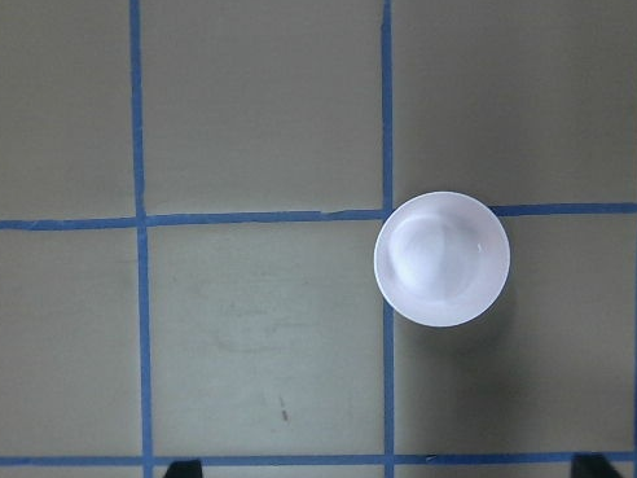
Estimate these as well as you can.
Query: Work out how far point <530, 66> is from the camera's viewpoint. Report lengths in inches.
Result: 21.8
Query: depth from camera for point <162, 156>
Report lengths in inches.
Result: 22.9
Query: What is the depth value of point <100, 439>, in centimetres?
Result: 59.4
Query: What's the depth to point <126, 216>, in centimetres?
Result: 58.7
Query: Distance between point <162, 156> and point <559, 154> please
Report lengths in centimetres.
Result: 37.5
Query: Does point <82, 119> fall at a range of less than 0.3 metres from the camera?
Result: No
